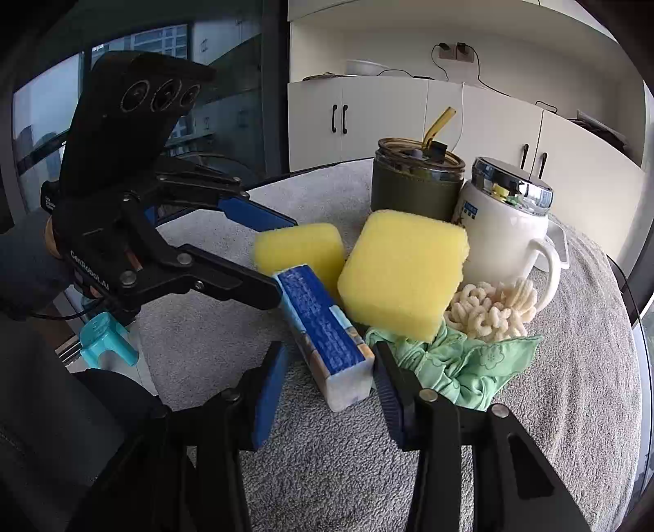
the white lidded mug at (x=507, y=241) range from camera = 14.7 cm
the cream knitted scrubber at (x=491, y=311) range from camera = 13.4 cm
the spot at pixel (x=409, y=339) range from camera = 12.4 cm
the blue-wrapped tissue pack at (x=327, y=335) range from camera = 10.7 cm
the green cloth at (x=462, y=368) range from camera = 11.2 cm
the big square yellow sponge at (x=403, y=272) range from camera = 11.6 cm
